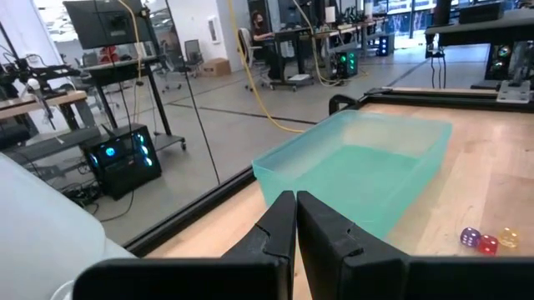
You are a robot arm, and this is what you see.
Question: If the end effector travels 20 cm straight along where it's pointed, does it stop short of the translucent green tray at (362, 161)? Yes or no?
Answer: yes

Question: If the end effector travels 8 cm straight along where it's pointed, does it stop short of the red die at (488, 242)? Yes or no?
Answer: yes

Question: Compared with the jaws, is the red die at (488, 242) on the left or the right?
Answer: right

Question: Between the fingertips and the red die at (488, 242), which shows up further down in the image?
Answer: the red die at (488, 242)

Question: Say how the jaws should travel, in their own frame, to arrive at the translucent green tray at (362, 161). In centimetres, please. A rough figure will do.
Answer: right by 15 cm, down by 11 cm, forward by 33 cm

